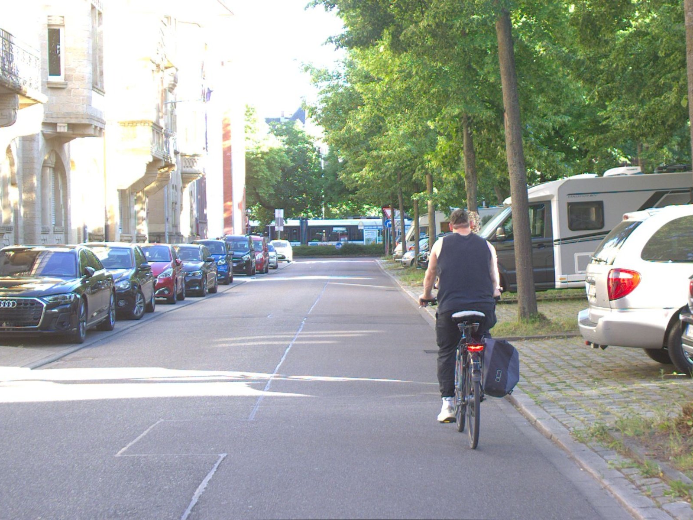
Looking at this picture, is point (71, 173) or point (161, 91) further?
point (161, 91)

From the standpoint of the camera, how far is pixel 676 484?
8675 millimetres

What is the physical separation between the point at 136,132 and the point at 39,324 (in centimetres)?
2735

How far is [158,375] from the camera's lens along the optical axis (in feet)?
53.9

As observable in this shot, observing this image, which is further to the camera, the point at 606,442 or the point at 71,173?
the point at 71,173

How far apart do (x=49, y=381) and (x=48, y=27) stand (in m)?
21.7

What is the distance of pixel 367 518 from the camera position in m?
7.79

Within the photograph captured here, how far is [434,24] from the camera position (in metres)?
20.9

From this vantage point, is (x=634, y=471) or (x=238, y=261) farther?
(x=238, y=261)

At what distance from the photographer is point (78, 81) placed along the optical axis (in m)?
37.2

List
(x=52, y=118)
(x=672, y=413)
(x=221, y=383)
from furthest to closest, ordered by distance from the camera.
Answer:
(x=52, y=118)
(x=221, y=383)
(x=672, y=413)

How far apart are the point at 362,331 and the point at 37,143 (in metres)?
15.4

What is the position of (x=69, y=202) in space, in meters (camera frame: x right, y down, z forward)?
(-7.44, -1.54, 39.96)

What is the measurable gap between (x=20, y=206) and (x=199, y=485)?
1084 inches

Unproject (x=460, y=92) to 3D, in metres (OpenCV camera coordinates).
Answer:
(2.72, -3.98, 35.37)

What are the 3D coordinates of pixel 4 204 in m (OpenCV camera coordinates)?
(-7.30, -1.18, 31.71)

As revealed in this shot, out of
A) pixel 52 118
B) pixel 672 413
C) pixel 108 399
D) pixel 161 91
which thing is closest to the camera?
pixel 672 413

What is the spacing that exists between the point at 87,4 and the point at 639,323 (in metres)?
25.2

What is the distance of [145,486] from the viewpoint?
881 centimetres

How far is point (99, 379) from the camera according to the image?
16.3m

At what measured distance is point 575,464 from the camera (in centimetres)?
1001

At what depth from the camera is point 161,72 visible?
4851 centimetres

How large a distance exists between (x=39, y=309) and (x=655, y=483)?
13994 millimetres
